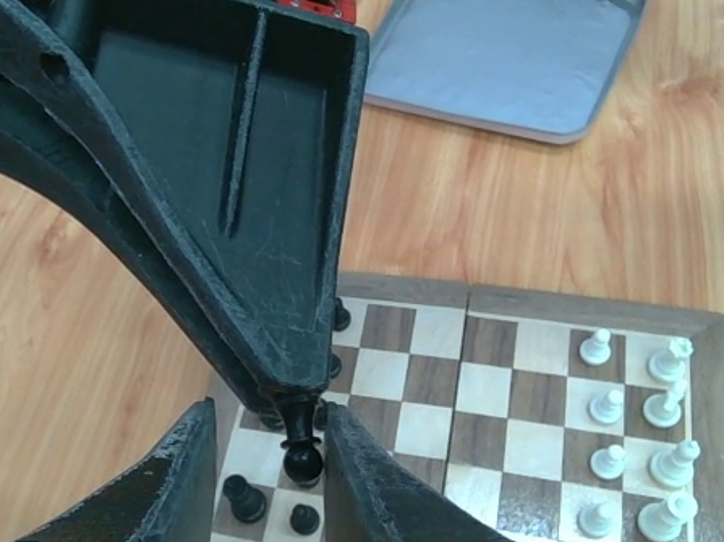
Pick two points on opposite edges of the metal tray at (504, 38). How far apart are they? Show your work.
Real span ≈ 18.7 cm
Edges: (386, 18), (617, 67)
Apparent span = √((617 − 386)² + (67 − 18)²) = 236 px
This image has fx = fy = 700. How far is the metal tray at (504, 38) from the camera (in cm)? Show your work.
Distance from the camera = focal length × real span ÷ apparent span = 700 × 18.7 ÷ 236 = 55.5 cm
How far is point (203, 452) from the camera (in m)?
0.116
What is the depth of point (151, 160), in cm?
14.6
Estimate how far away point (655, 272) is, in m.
0.438
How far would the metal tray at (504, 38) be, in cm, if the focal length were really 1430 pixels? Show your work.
Distance from the camera = focal length × real span ÷ apparent span = 1430 × 18.7 ÷ 236 = 113.3 cm
